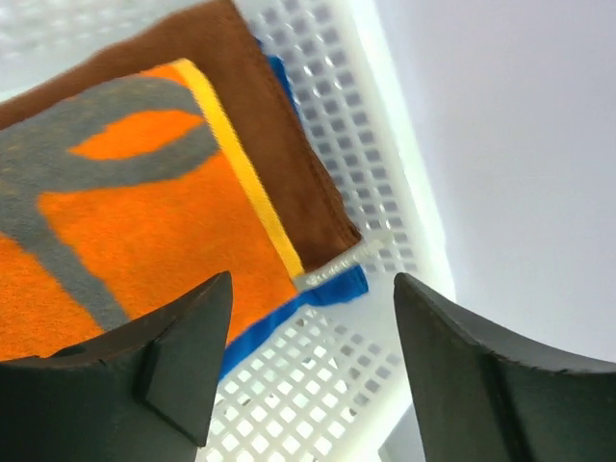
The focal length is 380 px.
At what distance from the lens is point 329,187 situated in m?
0.20

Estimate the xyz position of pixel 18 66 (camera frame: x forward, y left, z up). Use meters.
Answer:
(0.163, 0.130, 0.074)

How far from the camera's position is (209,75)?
174mm

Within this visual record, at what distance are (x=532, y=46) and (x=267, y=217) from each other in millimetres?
134

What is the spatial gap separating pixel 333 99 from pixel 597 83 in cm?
11.2

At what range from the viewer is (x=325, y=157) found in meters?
0.22

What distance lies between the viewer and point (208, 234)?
0.18 m

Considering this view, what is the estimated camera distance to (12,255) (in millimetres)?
139

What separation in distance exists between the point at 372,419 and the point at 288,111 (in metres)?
0.17

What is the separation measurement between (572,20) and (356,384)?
197mm

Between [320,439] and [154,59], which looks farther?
[320,439]

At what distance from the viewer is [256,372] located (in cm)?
23.9

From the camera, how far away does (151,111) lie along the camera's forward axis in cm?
16.1

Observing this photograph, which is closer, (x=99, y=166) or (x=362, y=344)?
(x=99, y=166)

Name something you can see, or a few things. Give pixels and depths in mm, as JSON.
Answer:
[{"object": "white basket", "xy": [337, 87], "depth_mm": 191}, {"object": "brown towel", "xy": [260, 124], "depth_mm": 185}, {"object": "orange towel", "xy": [144, 221], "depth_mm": 164}]

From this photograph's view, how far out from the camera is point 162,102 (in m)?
0.16

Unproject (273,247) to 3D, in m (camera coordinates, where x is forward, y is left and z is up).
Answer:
(0.197, 0.022, -0.006)
